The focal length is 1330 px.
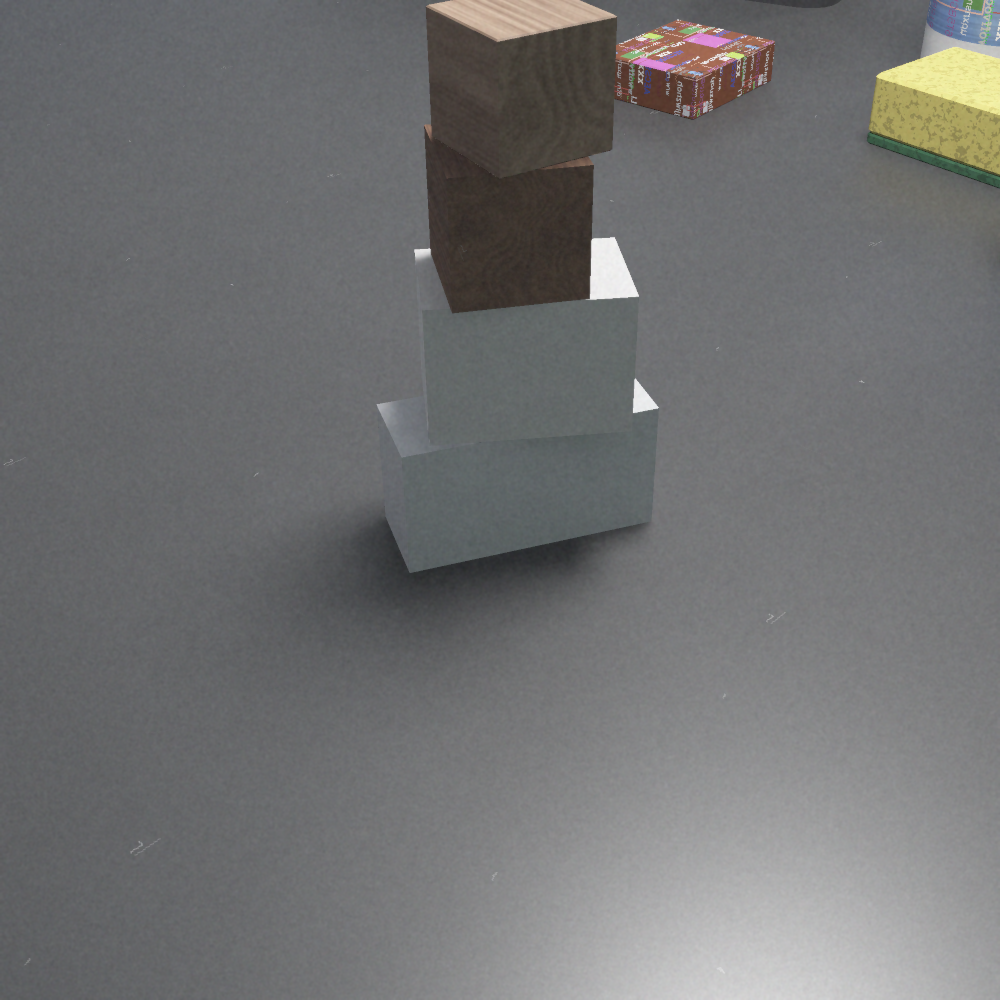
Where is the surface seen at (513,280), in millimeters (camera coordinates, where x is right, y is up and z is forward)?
(4, 66, 400)

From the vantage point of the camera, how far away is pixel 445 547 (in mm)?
455

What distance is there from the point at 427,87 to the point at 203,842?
1.997ft

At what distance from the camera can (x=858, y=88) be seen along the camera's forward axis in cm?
84.1

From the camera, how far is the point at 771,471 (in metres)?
0.50

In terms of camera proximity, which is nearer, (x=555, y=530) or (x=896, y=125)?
(x=555, y=530)

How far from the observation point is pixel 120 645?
16.89 inches

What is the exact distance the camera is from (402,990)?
326mm

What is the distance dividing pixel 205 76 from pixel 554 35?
579 mm

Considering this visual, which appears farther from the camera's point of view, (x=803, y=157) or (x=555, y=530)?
(x=803, y=157)

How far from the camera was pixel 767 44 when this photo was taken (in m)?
0.83

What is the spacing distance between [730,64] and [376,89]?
0.735 ft

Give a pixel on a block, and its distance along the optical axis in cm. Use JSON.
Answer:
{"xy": [530, 360], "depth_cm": 41.8}

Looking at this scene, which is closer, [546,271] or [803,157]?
[546,271]

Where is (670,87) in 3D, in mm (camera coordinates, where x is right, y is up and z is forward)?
(103, 248, 799)

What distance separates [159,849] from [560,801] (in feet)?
0.36

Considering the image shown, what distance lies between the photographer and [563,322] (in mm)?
412

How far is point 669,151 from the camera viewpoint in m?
0.76
